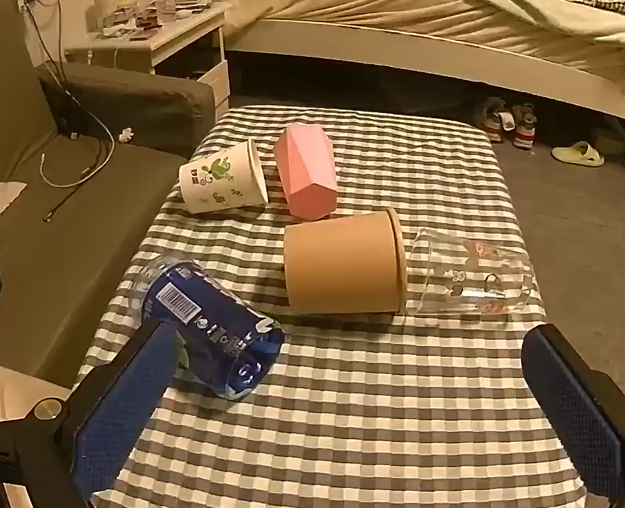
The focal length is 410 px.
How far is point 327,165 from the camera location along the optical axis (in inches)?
16.24

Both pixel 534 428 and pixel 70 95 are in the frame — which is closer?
pixel 534 428

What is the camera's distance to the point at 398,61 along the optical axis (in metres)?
1.31

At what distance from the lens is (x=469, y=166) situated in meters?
0.49

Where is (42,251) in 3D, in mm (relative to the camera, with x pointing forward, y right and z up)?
(664, -514, -12)

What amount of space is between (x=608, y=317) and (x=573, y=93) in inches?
31.97

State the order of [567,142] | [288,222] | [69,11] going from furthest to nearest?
[567,142]
[69,11]
[288,222]

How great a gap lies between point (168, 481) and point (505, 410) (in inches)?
9.91

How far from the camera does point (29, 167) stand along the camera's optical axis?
83.9 centimetres

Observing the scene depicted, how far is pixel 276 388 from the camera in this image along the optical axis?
30.2 centimetres

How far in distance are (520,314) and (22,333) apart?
0.70 meters

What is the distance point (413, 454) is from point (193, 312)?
181 mm

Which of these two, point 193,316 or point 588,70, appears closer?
point 193,316

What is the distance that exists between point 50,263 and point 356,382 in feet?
2.05

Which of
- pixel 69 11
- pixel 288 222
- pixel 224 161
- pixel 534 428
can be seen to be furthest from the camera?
pixel 69 11

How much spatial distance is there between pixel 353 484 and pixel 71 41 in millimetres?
1406

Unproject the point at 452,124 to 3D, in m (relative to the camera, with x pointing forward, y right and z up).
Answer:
(0.558, 0.204, 0.187)

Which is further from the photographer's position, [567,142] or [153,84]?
[567,142]

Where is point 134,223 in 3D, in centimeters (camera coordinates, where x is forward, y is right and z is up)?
(74.0, -34.2, 5.0)

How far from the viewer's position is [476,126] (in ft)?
4.88

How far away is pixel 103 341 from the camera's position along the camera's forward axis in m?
0.32

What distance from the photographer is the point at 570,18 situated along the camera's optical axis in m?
0.99

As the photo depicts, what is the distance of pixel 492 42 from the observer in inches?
45.95
